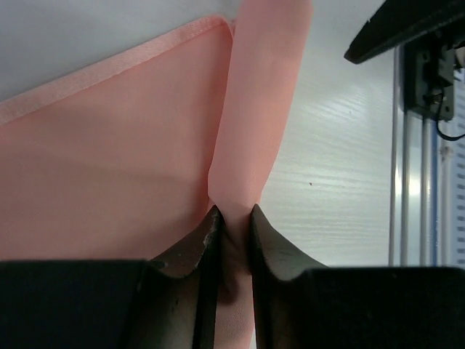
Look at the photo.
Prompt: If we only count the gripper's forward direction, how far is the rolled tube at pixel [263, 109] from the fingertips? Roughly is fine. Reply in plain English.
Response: Estimated 3 cm.

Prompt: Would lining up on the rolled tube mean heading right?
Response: yep

